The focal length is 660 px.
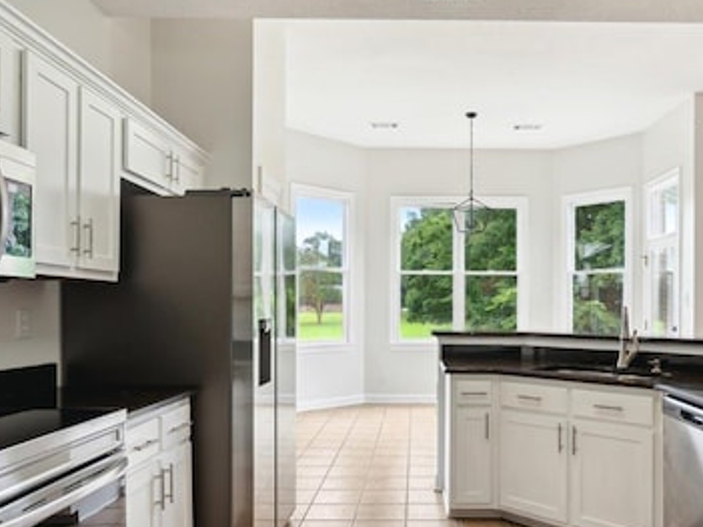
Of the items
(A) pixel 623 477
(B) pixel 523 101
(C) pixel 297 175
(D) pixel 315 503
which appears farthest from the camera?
(C) pixel 297 175

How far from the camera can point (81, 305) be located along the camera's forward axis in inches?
119

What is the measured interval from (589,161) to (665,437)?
5.40 metres

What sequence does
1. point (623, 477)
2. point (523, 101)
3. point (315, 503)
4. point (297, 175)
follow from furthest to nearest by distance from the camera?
point (297, 175), point (523, 101), point (315, 503), point (623, 477)

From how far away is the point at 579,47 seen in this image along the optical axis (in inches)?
189

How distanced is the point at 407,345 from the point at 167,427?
5.48 metres

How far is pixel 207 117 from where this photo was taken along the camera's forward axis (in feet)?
13.1

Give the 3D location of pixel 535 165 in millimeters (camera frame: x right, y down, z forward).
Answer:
(2278, -1198, 7978)

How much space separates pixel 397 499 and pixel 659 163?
4.59 metres

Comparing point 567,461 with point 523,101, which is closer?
point 567,461

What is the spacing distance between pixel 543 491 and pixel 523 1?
2423 mm

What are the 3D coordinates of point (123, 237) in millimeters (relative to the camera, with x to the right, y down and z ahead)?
(-991, -107, 3045)

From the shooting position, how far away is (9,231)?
79.7 inches

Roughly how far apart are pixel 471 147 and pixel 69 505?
678 centimetres

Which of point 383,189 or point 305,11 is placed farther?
point 383,189

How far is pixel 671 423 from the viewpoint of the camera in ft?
8.76

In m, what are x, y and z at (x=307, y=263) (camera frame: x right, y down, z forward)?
(-0.47, 0.01, 7.54)

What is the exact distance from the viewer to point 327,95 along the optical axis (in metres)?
6.16

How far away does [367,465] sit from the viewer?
16.2 ft

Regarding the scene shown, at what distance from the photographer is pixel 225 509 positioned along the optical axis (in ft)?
9.48

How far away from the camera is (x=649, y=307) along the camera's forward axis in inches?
263

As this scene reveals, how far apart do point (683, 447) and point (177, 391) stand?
2.11 metres

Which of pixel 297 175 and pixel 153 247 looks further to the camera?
pixel 297 175
